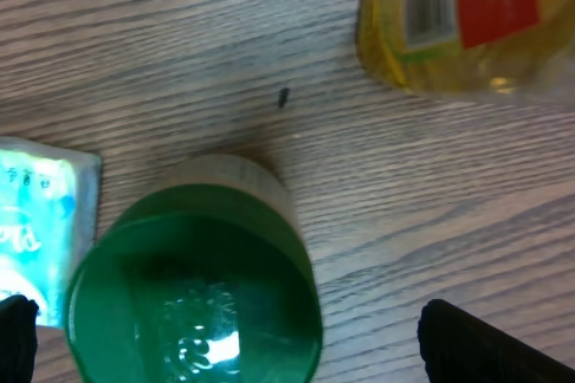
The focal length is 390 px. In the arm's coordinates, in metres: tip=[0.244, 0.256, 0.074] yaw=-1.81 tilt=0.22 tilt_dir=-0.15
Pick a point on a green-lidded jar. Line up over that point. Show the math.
Green-lidded jar: at (194, 316)
Where the gripper would land: (236, 317)
Error right in the image: about -0.010 m
Error up in the image: about 0.002 m
Image right, in the arm's axes = (cos(yaw), sin(yaw)) = (cos(-1.81), sin(-1.81)) = (-0.237, -0.972)
Image up, in the arm's axes = (-sin(yaw), cos(yaw)) = (0.972, -0.237)
Move = error right * image right + error up * image up = -0.010 * (-0.237, -0.972) + 0.002 * (0.972, -0.237) = (0.004, 0.009) m
Goal = tip + move = (0.244, 0.256) + (0.004, 0.009) = (0.248, 0.265) m
Length of the move = sqrt(0.004^2 + 0.009^2) = 0.010 m
Lined up before moving (within 0.02 m)? 0.010 < 0.02, so yes
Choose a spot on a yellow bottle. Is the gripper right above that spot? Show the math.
Yellow bottle: at (475, 31)
Where the gripper would land: (236, 317)
Error right in the image: about 0.051 m
Error up in the image: about 0.067 m
Image right, in the arm's axes = (cos(yaw), sin(yaw)) = (cos(-1.81), sin(-1.81)) = (-0.237, -0.972)
Image up, in the arm's axes = (-sin(yaw), cos(yaw)) = (0.972, -0.237)
Move = error right * image right + error up * image up = 0.051 * (-0.237, -0.972) + 0.067 * (0.972, -0.237) = (0.053, -0.065) m
Goal = tip + move = (0.244, 0.256) + (0.053, -0.065) = (0.297, 0.191) m
Length of the move = sqrt(0.053^2 + (-0.065)^2) = 0.084 m
Lined up (within 0.02 m)? 0.084 >= 0.02, so no
